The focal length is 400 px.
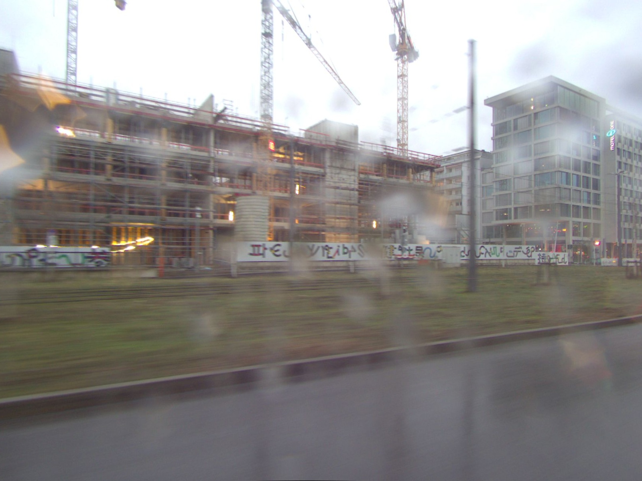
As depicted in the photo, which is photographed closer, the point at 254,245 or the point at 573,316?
the point at 573,316

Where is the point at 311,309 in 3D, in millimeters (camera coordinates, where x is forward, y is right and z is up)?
(9768, -258, -1642)

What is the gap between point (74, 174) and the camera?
126 ft

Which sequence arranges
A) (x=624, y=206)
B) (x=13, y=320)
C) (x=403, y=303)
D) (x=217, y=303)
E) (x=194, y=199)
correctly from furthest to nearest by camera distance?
1. (x=194, y=199)
2. (x=624, y=206)
3. (x=217, y=303)
4. (x=403, y=303)
5. (x=13, y=320)

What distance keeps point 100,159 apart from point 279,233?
990 inches

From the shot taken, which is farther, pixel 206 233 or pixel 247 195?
pixel 206 233

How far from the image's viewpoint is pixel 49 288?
1731cm

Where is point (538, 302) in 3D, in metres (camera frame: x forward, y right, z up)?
(11.28, 6.10, -1.66)

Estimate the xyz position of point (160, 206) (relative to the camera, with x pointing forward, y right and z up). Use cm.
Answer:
(4121, -1694, 347)

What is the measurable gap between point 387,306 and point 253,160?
41.6 metres

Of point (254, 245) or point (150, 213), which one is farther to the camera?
point (150, 213)

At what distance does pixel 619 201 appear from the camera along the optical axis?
24531 millimetres

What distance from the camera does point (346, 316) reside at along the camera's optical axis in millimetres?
8452

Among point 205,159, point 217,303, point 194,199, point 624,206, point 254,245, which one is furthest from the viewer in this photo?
point 194,199

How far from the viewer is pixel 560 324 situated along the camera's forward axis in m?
7.44

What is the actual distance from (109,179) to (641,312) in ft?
142

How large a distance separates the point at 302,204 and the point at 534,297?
154ft

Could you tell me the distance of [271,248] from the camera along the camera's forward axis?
140 feet

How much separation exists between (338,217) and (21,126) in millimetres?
49267

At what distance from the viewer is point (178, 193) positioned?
151 feet

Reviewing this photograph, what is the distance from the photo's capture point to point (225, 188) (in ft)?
154

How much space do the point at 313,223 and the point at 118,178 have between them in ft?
79.9

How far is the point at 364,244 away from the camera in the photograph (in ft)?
163
